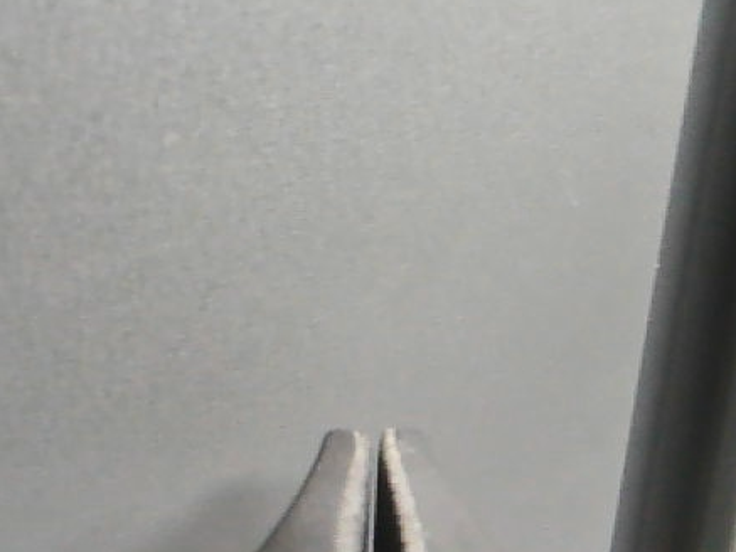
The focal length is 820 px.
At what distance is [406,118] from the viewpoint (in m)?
0.149

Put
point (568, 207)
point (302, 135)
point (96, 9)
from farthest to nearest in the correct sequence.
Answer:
1. point (568, 207)
2. point (302, 135)
3. point (96, 9)

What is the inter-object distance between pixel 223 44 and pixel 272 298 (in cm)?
4.4

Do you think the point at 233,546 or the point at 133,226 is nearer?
the point at 133,226

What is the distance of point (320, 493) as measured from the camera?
0.097 m

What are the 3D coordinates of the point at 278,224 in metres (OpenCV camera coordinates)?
(-0.015, -0.009, 0.139)

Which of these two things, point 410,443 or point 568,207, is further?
point 568,207

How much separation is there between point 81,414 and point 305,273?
4.3cm

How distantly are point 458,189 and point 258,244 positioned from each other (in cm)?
4.5

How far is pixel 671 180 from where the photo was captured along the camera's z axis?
0.682 ft

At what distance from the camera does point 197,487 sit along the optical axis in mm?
150

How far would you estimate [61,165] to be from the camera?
0.116 metres

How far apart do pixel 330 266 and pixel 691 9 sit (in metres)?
0.108

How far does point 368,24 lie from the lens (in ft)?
0.452

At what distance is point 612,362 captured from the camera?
0.709ft

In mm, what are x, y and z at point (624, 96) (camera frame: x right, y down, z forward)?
(57, -40, 184)

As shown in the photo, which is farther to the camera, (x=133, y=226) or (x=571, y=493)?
(x=571, y=493)

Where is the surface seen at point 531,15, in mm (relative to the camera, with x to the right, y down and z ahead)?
(32, -51, 160)

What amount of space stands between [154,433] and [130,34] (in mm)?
65

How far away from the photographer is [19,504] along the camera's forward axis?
0.130 meters

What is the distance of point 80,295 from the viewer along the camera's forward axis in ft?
0.405

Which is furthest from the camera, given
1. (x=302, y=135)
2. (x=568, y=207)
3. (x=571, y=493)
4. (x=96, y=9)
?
(x=571, y=493)

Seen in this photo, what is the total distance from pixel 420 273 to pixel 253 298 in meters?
0.037
